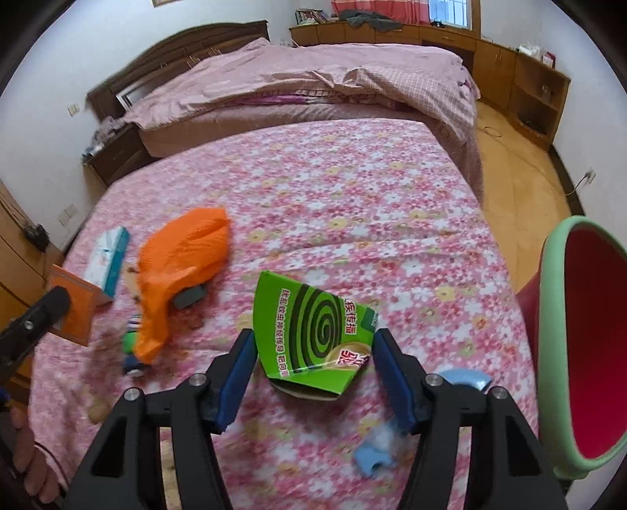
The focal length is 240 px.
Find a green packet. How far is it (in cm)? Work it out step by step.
Position in the image: (312, 335)
Edge pixels: (253, 323), (365, 363)
Apparent span = √((365 − 253)² + (363 − 323)²) = 119 px
Physical span ≈ 5.8 cm
Depth = focal length × physical span / apparent span = 240 × 5.8 / 119 = 11.7 cm
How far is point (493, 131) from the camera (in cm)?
127.3
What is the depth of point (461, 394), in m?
0.068
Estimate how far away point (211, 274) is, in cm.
15.3
